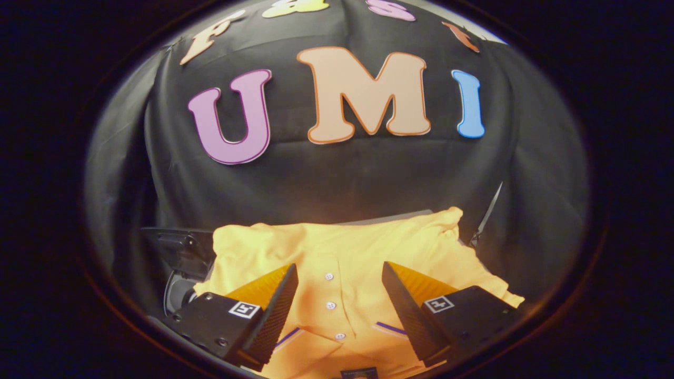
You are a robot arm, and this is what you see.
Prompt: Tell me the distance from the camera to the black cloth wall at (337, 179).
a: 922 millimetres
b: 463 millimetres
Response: b: 463 millimetres

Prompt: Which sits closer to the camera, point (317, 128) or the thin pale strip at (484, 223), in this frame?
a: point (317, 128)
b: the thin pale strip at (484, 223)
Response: a: point (317, 128)

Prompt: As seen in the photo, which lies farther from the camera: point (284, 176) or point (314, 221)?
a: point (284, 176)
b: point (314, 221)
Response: b: point (314, 221)

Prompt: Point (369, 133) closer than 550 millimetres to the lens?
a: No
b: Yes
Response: b: Yes

